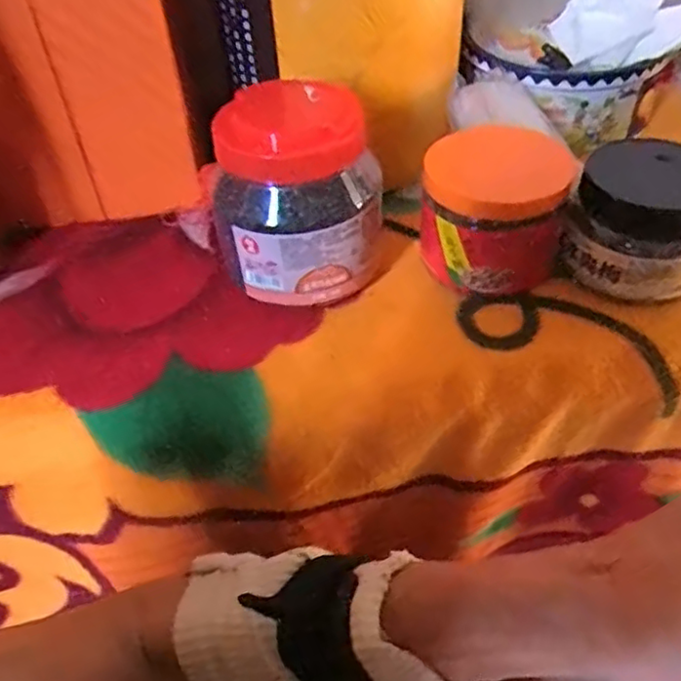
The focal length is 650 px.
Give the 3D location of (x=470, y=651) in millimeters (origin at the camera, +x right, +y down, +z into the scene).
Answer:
(47, 113, 235)

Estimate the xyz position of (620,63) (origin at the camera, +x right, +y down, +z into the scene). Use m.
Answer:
(0.243, -0.241, 0.562)

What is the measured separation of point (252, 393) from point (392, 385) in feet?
0.298

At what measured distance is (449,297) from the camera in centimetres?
45.3

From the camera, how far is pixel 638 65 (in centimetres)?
54.9

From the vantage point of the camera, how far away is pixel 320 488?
1.485ft

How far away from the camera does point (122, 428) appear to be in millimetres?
414

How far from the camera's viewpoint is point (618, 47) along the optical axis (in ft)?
1.843

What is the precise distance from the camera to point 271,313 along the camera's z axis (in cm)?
46.7

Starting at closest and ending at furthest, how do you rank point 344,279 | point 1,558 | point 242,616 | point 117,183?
1. point 242,616
2. point 344,279
3. point 1,558
4. point 117,183

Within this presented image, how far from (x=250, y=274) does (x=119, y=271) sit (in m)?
0.137

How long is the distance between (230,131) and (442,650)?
32.3 centimetres

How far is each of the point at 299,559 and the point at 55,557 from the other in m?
0.324

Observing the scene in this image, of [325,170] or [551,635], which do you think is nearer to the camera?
[551,635]

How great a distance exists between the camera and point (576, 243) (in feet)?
1.472

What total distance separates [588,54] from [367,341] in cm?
34.5

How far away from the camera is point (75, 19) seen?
0.416m

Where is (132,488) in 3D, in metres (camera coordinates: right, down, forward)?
(-0.139, 0.099, 0.432)

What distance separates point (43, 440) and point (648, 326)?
0.406m

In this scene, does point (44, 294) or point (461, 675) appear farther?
point (44, 294)

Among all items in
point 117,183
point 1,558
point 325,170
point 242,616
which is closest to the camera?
point 242,616

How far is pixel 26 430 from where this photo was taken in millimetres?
407

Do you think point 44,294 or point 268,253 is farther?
point 44,294
